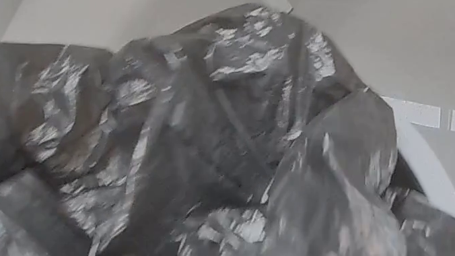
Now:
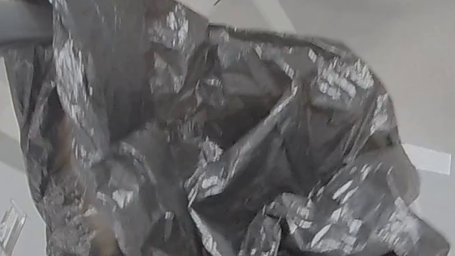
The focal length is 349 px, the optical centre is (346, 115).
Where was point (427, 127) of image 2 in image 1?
[429, 82]
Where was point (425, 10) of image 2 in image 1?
out of view
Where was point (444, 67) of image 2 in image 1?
[445, 13]
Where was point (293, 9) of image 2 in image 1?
out of view
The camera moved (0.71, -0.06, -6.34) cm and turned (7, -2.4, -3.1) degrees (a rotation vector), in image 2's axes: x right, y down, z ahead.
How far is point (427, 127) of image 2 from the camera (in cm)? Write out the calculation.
Match in image 1: (429, 82)
Lens distortion: small
Without the rotation = (429, 82) rotated by (-7, 2.4, 3.1) degrees = (445, 130)
Parallax in x = 445 - 427 = 18 px
Pixels from centre = 445 - 346 = 99 px
Depth = (focal length * move right - pixels from centre * move ahead) / parallax = (349 * 0.71 - 99 * (-6.34)) / 18 = (247.79 - (-627.66)) / 18 = 875.45 / 18 = 48.6 cm
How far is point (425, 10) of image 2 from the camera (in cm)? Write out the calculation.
Match in image 1: out of view, so can't triangulate
Depth ≈ 58.1 cm
